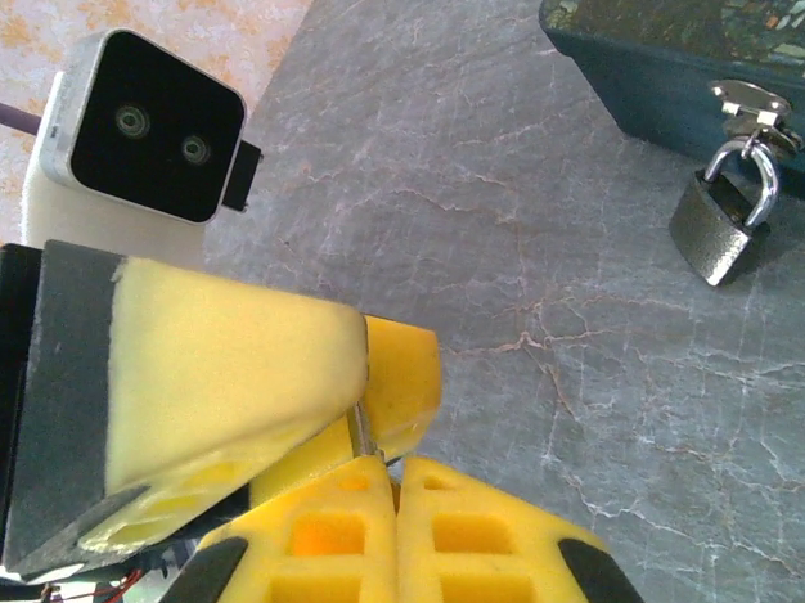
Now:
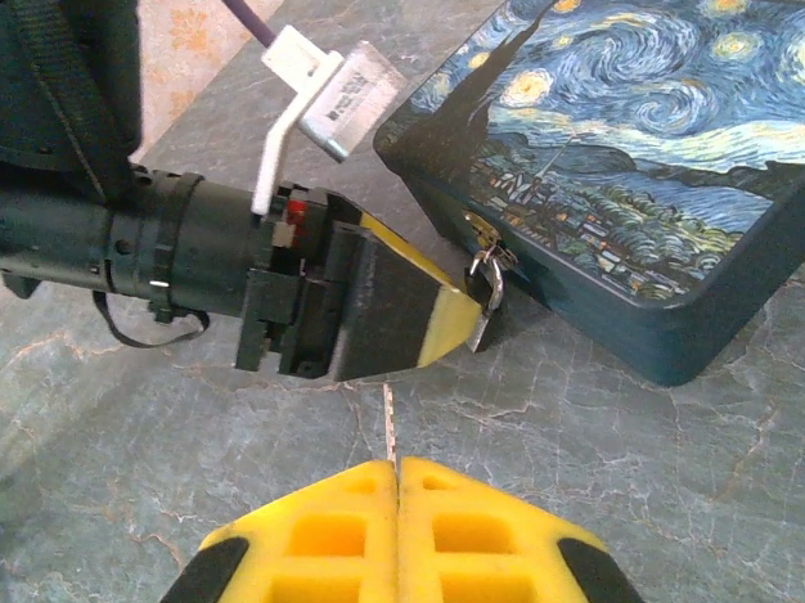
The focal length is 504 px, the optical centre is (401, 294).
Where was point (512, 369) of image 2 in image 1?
[783, 305]
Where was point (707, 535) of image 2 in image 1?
out of view
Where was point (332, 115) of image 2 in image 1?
moved
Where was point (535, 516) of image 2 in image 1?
on the gripper
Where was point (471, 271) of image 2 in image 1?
[708, 174]
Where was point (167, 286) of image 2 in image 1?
moved
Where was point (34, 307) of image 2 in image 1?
hidden
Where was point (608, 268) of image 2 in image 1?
out of view
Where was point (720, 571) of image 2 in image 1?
out of view
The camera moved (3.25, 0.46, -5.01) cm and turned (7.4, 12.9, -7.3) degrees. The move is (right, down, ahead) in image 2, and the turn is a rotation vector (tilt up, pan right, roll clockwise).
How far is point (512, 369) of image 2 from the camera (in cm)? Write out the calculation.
Match in image 1: (783, 305)
Lens distortion: small
Without the rotation = (783, 305) rotated by (-7.4, -12.9, 7.3) degrees = (625, 402)
Shift in x = 625 - 512 = 113 px
Pixels from centre = 625 - 401 = 224 px
Depth = (focal length * move right - pixels from centre * move ahead) / shift = (504 * 3.25 - 224 * (-5.01)) / 113 = (1638 - (-1122.24)) / 113 = 2760.24 / 113 = 24.4 cm
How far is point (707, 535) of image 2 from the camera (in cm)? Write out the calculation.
Match in image 1: out of view, so can't triangulate
Estimated depth ≈ 17.5 cm
